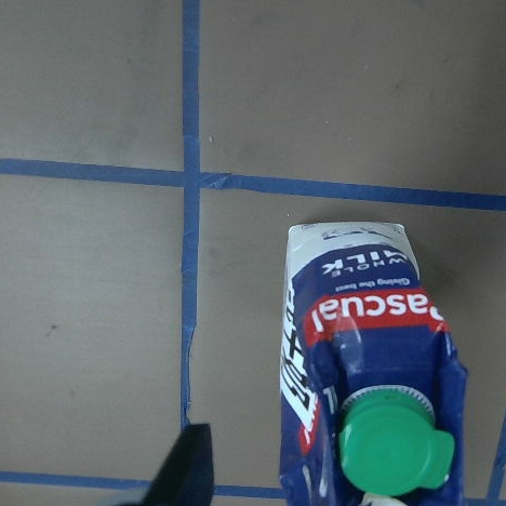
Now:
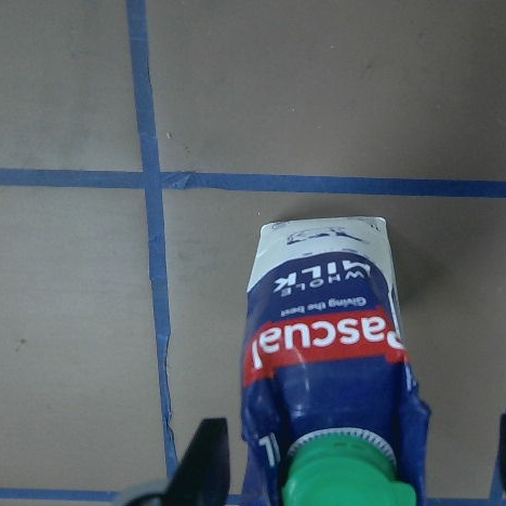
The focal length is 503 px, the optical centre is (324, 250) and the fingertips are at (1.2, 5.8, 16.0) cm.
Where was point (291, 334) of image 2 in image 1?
[347, 305]
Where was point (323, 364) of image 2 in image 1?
[375, 331]
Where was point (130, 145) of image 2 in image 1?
[174, 146]
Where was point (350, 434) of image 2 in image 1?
[398, 390]
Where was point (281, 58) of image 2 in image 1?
[319, 75]
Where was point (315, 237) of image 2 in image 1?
[349, 234]
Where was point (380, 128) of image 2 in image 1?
[403, 142]
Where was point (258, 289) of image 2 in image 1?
[304, 274]
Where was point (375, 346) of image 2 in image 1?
[420, 318]
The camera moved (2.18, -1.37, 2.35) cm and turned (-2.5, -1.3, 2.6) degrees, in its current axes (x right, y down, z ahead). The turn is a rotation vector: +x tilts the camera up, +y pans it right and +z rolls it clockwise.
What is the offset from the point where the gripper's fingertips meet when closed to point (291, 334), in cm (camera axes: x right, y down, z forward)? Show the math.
In image 1: (347, 305)
Lens distortion: small
Corrected for the turn = (347, 305) rotated by (2.5, 1.3, -2.6) degrees = (360, 282)
Disparity in x = 360 - 291 = 69 px
Pixels from centre = 360 - 324 = 36 px
Depth = (focal length × move right - pixels from centre × move ahead) / disparity = (503 × 2.18 - 36 × 2.35) / 69 = (1096.54 - 84.6) / 69 = 1011.94 / 69 = 14.7 cm
Right of the camera = (x - centre x) × depth / focal length = (291 - 324) × 14.7 / 503 = -1.0 cm
Down from the camera = (y - centre y) × depth / focal length = (334 - 250) × 14.7 / 503 = 2.5 cm
From the fingertips = (right, down, depth) - fingertips = (-1.0, 2.5, 14.7) - (1.2, 5.8, 16.0) = (-2.2, -3.3, -1.3) cm
Is that point where the fingertips would close? no
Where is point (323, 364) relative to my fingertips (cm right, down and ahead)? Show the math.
In image 1: (375, 331)
Lens distortion: small
Corrected for the turn = (375, 331) rotated by (2.5, 1.3, -2.6) degrees = (389, 306)
Disparity in x = 389 - 323 = 66 px
Pixels from centre = 389 - 324 = 65 px
Depth = (focal length × move right - pixels from centre × move ahead) / disparity = (503 × 2.18 - 65 × 2.35) / 66 = (1096.54 - 152.75) / 66 = 943.79 / 66 = 14.3 cm
Right of the camera = (x - centre x) × depth / focal length = (323 - 324) × 14.3 / 503 = 0.0 cm
Down from the camera = (y - centre y) × depth / focal length = (364 - 250) × 14.3 / 503 = 3.2 cm
From the fingertips = (right, down, depth) - fingertips = (0.0, 3.2, 14.3) - (1.2, 5.8, 16.0) = (-1.2, -2.6, -1.7) cm
Is that point where the fingertips would close? no
